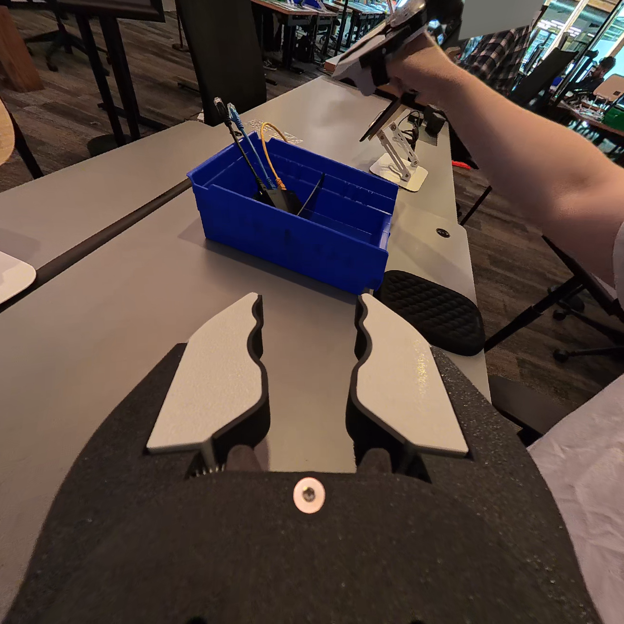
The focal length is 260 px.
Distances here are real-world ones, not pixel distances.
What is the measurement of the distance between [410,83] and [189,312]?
47.0 cm

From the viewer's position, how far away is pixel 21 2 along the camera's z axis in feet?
9.346

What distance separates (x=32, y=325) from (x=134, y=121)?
76.9 centimetres

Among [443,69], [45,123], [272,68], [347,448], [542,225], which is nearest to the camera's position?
[347,448]

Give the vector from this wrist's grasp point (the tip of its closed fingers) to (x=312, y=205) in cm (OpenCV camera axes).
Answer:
(0.2, -20.6, 38.1)

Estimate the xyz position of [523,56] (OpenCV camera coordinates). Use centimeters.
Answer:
(119.2, -144.3, 147.6)

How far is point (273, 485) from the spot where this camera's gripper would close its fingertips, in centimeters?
10.3

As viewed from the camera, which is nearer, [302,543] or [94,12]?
[302,543]

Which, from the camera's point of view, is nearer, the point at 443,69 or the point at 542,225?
the point at 542,225

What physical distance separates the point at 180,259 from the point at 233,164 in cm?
18.5

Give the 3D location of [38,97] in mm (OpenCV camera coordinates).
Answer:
(-2047, -1607, 1960)

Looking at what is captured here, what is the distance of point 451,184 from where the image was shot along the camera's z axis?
920 millimetres

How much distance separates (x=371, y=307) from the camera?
11.5cm

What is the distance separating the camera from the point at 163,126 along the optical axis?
202.5 cm

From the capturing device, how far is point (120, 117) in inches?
81.59

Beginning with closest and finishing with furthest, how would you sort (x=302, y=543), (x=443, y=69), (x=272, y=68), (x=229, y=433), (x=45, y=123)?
(x=302, y=543), (x=229, y=433), (x=443, y=69), (x=45, y=123), (x=272, y=68)

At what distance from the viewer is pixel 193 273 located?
37.1cm

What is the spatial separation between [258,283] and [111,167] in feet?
1.232

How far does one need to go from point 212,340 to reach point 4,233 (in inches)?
17.92

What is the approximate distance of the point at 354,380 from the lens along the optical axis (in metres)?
0.080

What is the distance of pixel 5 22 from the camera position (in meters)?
1.726

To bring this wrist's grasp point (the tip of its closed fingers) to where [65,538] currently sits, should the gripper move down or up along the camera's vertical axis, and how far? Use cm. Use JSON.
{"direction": "down", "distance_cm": 4.8}

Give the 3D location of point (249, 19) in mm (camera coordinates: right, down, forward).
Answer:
(-251, -1177, 1055)

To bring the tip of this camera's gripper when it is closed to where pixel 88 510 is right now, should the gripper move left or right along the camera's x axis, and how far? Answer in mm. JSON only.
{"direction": "left", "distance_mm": 42}

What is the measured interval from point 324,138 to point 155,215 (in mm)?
713

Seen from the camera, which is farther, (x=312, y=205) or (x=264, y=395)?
(x=312, y=205)

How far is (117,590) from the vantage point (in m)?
0.038
